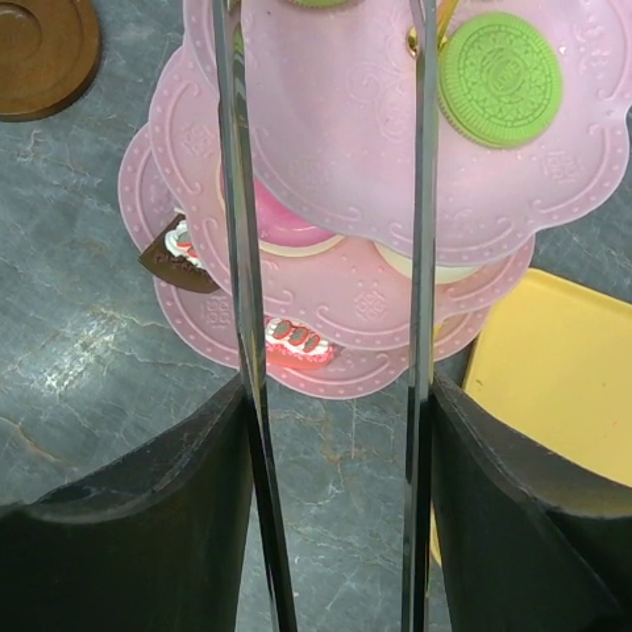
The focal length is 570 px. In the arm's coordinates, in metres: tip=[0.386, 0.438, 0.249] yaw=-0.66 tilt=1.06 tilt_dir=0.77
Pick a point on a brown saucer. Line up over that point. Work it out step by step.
Brown saucer: pixel (7, 55)
Going straight down, the gripper lands at: (260, 398)
Error right in the image ≈ -0.162 m
Error up in the image ≈ 0.212 m
Image right, in the arm's axes = (cos(yaw), sin(yaw)) = (cos(-0.66), sin(-0.66)) = (0.790, -0.613)
Image up, in the arm's axes = (-sin(yaw), cos(yaw)) = (0.613, 0.790)
Move = error right × image right + error up × image up = -0.162 × (0.790, -0.613) + 0.212 × (0.613, 0.790) = (0.002, 0.267) m
New position = tip + move = (0.386, 0.438) + (0.002, 0.267) = (0.388, 0.705) m
Length of the move = √(0.002² + 0.267²) = 0.267 m
Already lined up (within 0.02 m)? 0.267 ≥ 0.02, so no
